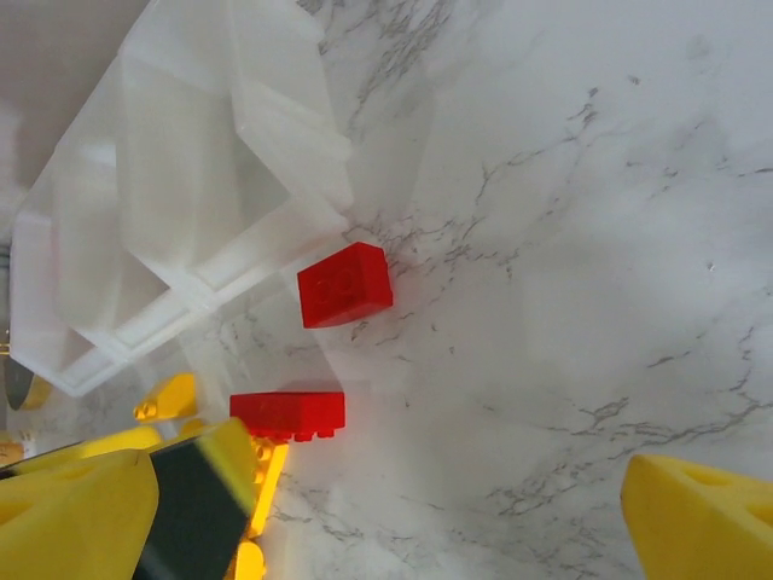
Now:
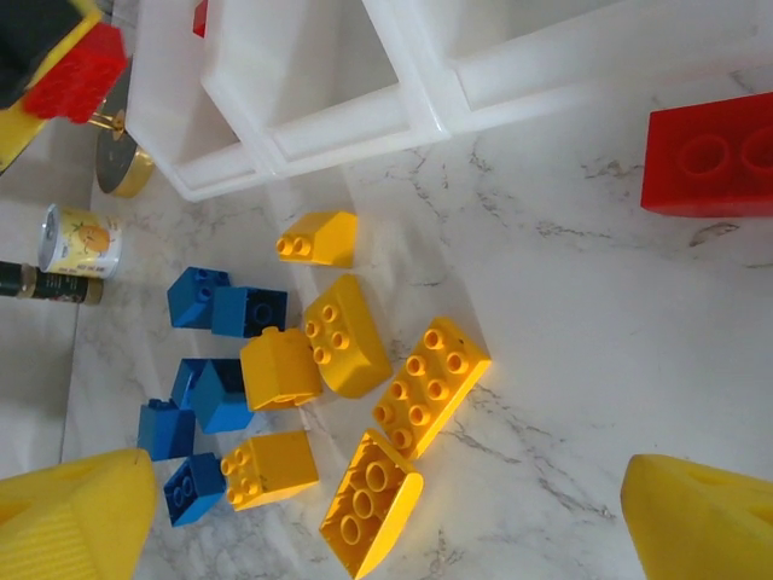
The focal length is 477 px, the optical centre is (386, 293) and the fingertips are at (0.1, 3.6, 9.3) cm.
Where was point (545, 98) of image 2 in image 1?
[253, 274]
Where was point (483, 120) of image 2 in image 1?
[225, 295]
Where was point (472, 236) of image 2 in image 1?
[256, 367]
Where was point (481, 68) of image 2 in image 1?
[211, 268]
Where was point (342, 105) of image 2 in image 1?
[146, 308]
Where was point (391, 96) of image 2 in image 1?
[171, 295]
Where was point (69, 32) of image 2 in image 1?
out of view
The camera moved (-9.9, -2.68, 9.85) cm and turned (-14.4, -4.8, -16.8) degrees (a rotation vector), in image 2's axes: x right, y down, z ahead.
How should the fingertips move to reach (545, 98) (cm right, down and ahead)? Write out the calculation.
Same point in image 1: (253, 274)
Lens distortion: small
Without the rotation = (253, 274) rotated by (14.4, 4.8, 16.8) degrees = (318, 119)
Disparity in x = 318 - 545 = -227 px
Pixels from centre = 318 - 386 = -68 px
Depth = (focal length * move right - pixels from centre * move ahead) / disparity = (477 * (-9.9) - (-68) * 9.85) / (-227) = (-4722.3 - (-669.8)) / (-227) = -4052.5 / (-227) = 17.9 cm
Right of the camera = (x - centre x) * depth / focal length = (545 - 386) * 17.9 / 477 = 6.0 cm
Down from the camera = (y - centre y) * depth / focal length = (98 - 293) * 17.9 / 477 = -7.3 cm
From the fingertips = (right, down, depth) - fingertips = (6.0, -7.3, 17.9) - (0.1, 3.6, 9.3) = (5.9, -10.9, 8.6) cm
Would the fingertips close on that exact spot? no
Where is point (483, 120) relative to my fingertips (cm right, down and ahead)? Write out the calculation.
Same point in image 1: (225, 295)
Lens distortion: small
Without the rotation = (225, 295) rotated by (14.4, 4.8, 16.8) degrees = (286, 133)
Disparity in x = 286 - 483 = -197 px
Pixels from centre = 286 - 386 = -100 px
Depth = (focal length * move right - pixels from centre * move ahead) / disparity = (477 * (-9.9) - (-100) * 9.85) / (-197) = (-4722.3 - (-985)) / (-197) = -3737.3 / (-197) = 19.0 cm
Right of the camera = (x - centre x) * depth / focal length = (483 - 386) * 19.0 / 477 = 3.9 cm
Down from the camera = (y - centre y) * depth / focal length = (120 - 293) * 19.0 / 477 = -6.9 cm
From the fingertips = (right, down, depth) - fingertips = (3.9, -6.9, 19.0) - (0.1, 3.6, 9.3) = (3.8, -10.5, 9.7) cm
Would the fingertips close on that exact spot? no
